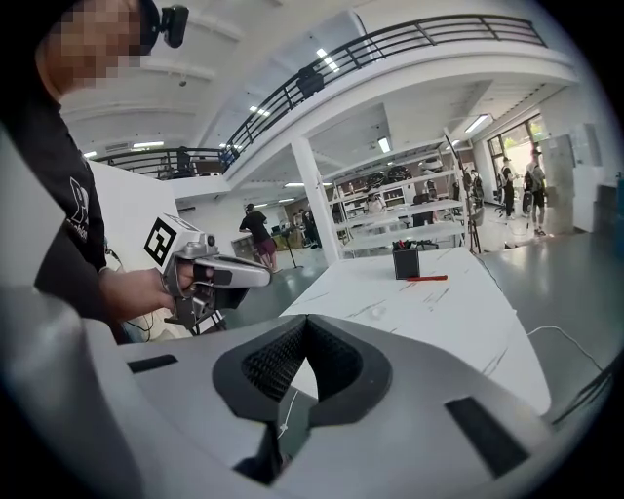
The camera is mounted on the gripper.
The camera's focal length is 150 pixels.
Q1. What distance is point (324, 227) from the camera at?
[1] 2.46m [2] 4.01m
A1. [1]

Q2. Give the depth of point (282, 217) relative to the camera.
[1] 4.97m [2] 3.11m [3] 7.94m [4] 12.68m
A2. [1]

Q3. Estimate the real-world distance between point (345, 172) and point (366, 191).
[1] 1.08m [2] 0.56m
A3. [2]

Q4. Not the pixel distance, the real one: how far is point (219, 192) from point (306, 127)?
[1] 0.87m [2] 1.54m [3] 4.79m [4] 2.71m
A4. [4]

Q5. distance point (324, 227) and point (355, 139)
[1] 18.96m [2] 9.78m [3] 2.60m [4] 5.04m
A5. [3]

